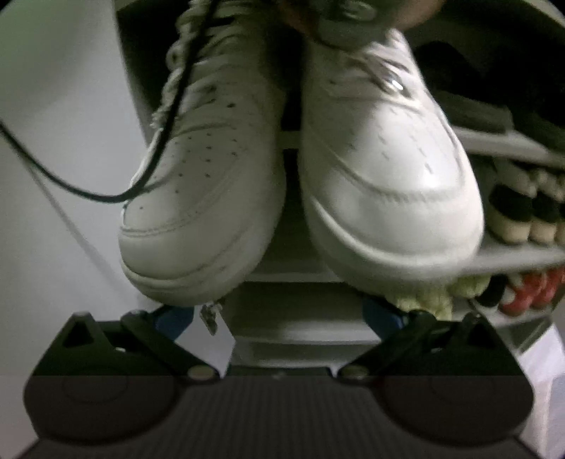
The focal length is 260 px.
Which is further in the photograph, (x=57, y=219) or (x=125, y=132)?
(x=125, y=132)

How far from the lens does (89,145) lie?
0.619 ft

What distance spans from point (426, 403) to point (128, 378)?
0.070 m

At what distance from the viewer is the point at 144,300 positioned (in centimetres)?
26.2

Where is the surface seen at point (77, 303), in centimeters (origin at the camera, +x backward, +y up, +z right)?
(-17.6, -6.5, -18.1)

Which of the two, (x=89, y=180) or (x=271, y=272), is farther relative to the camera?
(x=271, y=272)

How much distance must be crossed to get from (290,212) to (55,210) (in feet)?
1.049

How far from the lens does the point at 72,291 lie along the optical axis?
0.172 m

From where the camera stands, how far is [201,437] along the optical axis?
3.7cm

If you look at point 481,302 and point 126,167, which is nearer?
point 126,167

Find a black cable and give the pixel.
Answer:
[107, 198]

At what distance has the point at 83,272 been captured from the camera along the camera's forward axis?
187 millimetres

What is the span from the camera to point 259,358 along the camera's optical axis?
0.580 m

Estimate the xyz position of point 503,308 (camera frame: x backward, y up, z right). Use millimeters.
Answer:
(-355, -148, 423)

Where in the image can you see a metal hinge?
(210, 316)

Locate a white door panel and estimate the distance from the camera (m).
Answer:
[70,135], 0.166 m

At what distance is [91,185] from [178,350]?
0.684 ft

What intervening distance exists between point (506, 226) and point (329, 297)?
0.342 metres

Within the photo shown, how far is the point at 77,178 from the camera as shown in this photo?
0.180 metres

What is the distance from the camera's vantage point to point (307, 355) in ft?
1.942
